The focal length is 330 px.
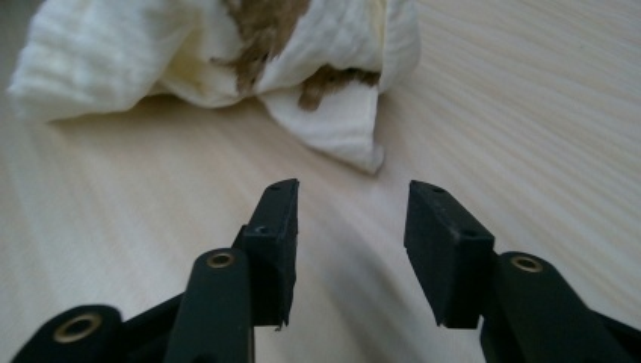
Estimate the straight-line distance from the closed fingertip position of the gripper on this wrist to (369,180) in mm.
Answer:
37

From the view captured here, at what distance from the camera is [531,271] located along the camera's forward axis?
0.207 ft

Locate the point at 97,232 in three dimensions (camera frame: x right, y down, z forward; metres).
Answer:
(-0.095, 0.022, 0.139)

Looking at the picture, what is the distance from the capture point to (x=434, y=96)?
6.74 inches

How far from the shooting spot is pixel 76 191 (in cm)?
15.0

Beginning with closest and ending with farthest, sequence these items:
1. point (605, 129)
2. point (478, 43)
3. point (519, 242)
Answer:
point (519, 242) < point (605, 129) < point (478, 43)

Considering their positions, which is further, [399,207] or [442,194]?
[399,207]

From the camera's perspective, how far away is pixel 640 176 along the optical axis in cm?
14.3

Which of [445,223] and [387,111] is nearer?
[445,223]

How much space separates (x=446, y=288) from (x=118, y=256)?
12.6 cm

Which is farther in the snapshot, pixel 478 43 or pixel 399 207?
pixel 478 43

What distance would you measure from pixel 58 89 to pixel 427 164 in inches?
6.72

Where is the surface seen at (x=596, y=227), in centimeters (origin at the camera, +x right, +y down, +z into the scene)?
(11.2, 1.9, 13.2)

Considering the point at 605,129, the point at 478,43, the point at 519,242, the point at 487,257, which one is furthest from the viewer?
the point at 478,43

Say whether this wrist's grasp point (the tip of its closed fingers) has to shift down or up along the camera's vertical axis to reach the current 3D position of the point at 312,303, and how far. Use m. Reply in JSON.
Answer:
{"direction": "down", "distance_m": 0.038}

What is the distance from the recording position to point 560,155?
0.15 metres

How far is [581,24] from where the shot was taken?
196 millimetres

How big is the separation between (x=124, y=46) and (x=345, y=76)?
0.10 m

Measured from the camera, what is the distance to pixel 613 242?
0.13m

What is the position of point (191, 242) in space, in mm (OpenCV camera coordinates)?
(-53, 25, 135)

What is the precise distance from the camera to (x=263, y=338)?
0.12 m

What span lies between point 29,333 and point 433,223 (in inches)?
5.78

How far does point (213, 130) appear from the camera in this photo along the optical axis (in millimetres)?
164

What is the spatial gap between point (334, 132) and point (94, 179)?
11.4cm

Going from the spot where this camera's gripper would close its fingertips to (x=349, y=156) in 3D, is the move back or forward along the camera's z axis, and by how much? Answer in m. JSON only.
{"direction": "forward", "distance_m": 0.033}

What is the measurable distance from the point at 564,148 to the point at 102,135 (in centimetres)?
22.6

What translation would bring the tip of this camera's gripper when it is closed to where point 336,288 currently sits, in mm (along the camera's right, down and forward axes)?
(-3, 34, 11)
